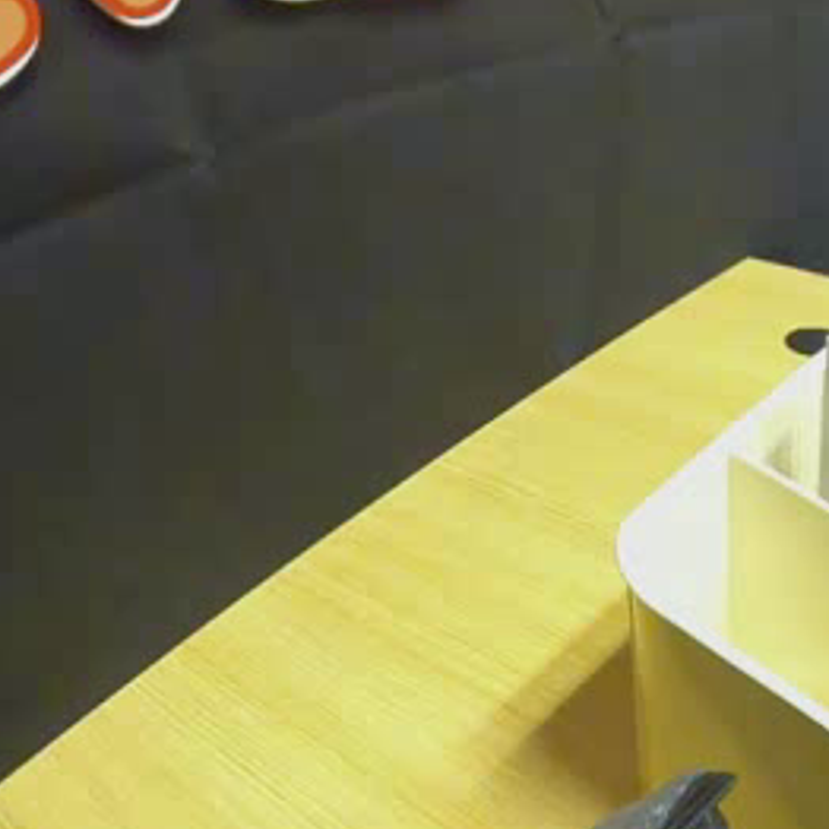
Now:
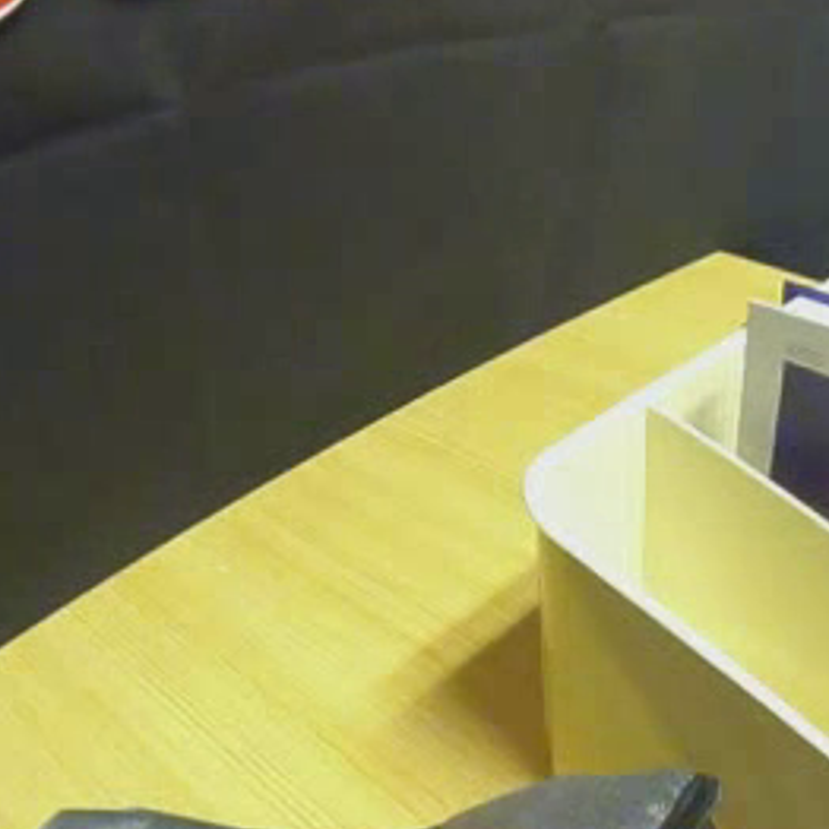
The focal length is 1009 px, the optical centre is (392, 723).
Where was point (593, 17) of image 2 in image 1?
[609, 32]
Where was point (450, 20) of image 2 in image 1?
[469, 46]
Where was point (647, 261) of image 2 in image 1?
[680, 274]
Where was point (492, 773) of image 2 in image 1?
[576, 823]
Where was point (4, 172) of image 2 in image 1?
[29, 242]
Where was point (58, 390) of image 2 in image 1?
[107, 464]
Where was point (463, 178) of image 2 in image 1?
[495, 210]
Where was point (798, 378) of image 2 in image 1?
out of view
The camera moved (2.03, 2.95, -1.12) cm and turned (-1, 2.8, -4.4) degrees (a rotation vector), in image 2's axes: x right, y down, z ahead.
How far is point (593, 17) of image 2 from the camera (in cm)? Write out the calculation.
Same point in image 1: (609, 32)
Lens distortion: too large to triangulate
Depth ≈ 51.7 cm
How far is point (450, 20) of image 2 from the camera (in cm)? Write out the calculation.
Same point in image 1: (469, 46)
Lens distortion: too large to triangulate
Depth ≈ 45.9 cm
